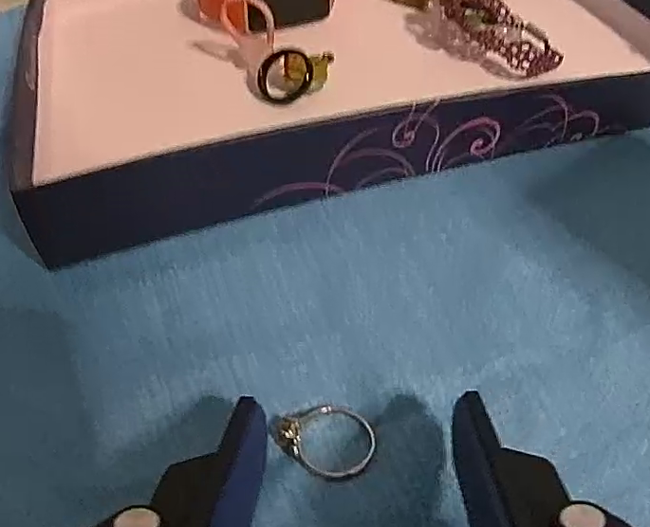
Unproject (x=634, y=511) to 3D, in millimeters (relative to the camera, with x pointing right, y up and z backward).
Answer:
(73, -59, -116)

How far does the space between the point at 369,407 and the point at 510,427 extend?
1.36 inches

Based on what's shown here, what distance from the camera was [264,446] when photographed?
11.7 cm

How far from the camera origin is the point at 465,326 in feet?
0.497

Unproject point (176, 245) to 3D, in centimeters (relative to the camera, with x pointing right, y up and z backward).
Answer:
(-4.4, 0.5, -16.7)

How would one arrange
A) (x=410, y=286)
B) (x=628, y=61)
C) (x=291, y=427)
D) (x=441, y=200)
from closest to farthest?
(x=291, y=427) → (x=410, y=286) → (x=441, y=200) → (x=628, y=61)

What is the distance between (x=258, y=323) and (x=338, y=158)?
5.4cm

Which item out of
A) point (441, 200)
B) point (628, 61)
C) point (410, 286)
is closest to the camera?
point (410, 286)

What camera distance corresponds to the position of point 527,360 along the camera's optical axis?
0.144m

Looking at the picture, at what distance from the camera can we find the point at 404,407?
0.446ft

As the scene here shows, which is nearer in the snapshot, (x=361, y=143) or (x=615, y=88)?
(x=361, y=143)

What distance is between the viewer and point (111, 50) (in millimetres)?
238

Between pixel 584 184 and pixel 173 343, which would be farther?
pixel 584 184

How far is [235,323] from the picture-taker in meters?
0.150

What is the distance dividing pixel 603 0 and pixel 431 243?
0.221m

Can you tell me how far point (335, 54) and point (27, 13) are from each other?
135 millimetres

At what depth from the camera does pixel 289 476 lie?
12.4cm

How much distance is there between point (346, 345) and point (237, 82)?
0.124m

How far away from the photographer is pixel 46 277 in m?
0.158

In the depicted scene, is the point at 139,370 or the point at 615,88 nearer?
the point at 139,370

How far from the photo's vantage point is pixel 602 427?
0.430ft

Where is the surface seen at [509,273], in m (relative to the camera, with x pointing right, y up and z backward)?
(0.053, -0.003, -0.164)

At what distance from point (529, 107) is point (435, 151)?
0.120ft
